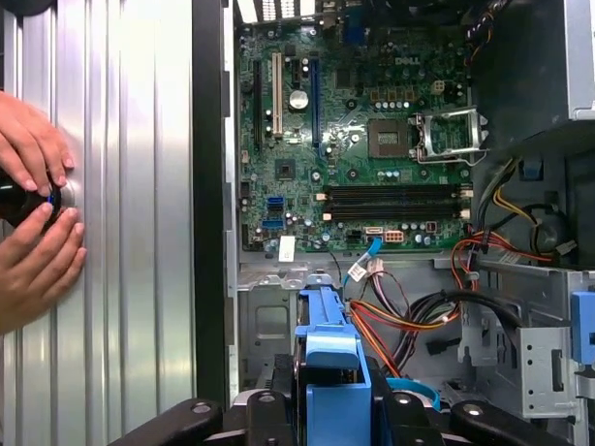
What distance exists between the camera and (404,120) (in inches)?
15.99

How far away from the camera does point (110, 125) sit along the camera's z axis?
0.432 metres

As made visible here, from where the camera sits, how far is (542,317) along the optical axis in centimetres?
28.3

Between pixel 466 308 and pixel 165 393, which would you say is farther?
pixel 165 393

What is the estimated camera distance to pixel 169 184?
429 millimetres

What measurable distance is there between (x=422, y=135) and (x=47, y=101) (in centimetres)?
41.9

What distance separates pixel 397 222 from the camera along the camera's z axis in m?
0.402

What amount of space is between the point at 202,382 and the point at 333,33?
360 mm

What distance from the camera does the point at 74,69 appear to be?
0.435m

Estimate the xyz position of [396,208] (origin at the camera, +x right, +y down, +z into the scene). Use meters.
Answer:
(0.103, -0.015, 0.399)

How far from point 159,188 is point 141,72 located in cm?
13.4

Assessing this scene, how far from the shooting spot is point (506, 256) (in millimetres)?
364

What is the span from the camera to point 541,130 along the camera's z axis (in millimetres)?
294

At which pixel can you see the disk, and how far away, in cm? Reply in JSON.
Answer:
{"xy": [329, 353], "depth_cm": 12.6}

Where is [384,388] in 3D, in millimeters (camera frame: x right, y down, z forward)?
(29, 54, 125)

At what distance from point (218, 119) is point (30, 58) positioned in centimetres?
33.4

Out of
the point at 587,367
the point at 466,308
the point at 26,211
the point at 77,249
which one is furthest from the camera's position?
the point at 77,249

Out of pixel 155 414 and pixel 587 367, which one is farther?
pixel 155 414
